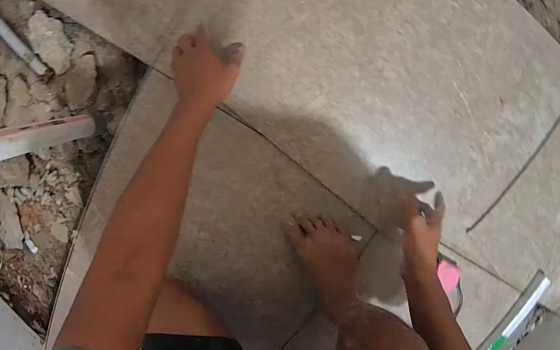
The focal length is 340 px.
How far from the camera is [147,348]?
0.52m

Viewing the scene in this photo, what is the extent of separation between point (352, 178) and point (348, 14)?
0.28 m

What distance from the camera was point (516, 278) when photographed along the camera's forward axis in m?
0.60

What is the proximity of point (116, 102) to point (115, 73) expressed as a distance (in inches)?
2.85

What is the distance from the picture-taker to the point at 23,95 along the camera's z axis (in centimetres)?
69.4

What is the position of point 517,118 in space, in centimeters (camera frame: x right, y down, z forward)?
(46.9, -9.7, 53.5)

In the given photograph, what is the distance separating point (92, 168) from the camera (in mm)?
731

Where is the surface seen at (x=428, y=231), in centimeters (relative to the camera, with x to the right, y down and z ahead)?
(20.6, 8.2, 43.2)

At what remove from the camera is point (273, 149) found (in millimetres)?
566

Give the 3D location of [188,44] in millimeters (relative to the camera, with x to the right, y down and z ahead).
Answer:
(-136, -193, 462)

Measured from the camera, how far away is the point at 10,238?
83.7 centimetres

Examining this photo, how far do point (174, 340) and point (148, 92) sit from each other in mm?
446

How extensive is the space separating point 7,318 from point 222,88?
1.07 m

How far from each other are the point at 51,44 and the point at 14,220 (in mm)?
571

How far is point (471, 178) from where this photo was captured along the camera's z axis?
0.56 m

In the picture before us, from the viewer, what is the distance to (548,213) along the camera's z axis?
0.56m

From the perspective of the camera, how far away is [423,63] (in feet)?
1.70
